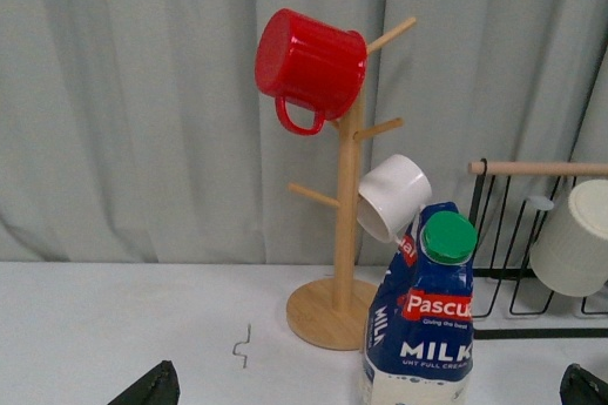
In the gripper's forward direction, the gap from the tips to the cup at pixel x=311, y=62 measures three hundred six millimetres.
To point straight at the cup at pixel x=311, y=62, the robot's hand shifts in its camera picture up.
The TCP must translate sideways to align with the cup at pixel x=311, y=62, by thirteen millimetres left.
